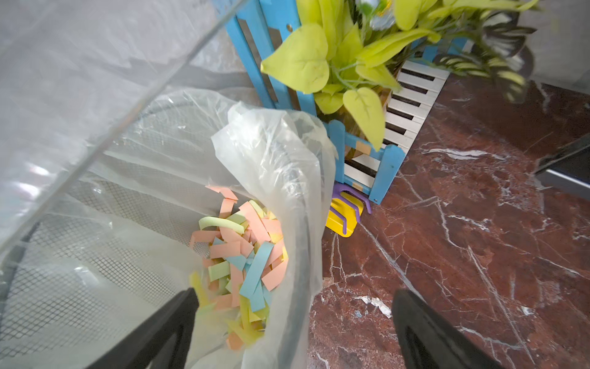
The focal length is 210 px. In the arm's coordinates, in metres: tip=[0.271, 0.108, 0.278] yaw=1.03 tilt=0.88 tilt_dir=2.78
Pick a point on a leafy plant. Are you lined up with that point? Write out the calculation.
Leafy plant: pixel (336, 59)
Spot straight below the gripper: (327, 281)
Error right in the image: about 0.034 m
Error up in the image: about 0.182 m
Image right, in the arm's axes = (cos(yaw), sin(yaw)) = (cos(1.03), sin(1.03)) = (0.515, 0.857)
Image up, in the arm's axes = (-sin(yaw), cos(yaw)) = (-0.857, 0.515)
Move = error right * image right + error up * image up = 0.034 * (0.515, 0.857) + 0.182 * (-0.857, 0.515) = (-0.138, 0.123) m
Target = tip + move = (0.271, 0.108) + (-0.138, 0.123) = (0.133, 0.231) m
Distance to move = sqrt((-0.138)^2 + 0.123^2) = 0.185 m
Lined up (within 0.02 m)? 0.185 >= 0.02, so no
